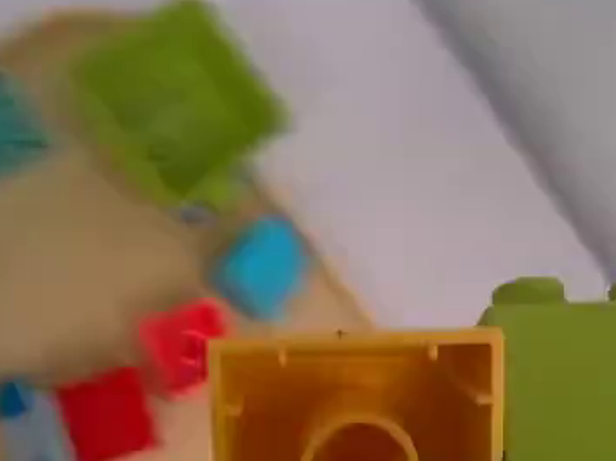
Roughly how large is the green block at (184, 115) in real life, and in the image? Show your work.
Actual span ≈ 7.5 cm
Endpoints: (124, 31), (238, 189)
Apparent span = √((238 - 124)² + (189 - 31)²) = 195 px
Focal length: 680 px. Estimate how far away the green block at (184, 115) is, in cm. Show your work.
Distance from the camera = focal length × actual span / apparent span = 680 × 7.5 / 195 = 26.2 cm
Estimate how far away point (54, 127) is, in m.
0.274
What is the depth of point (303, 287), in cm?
31.7
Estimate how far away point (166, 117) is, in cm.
26.6
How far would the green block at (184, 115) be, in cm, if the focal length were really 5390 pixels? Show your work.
Distance from the camera = focal length × actual span / apparent span = 5390 × 7.5 / 195 = 207.3 cm
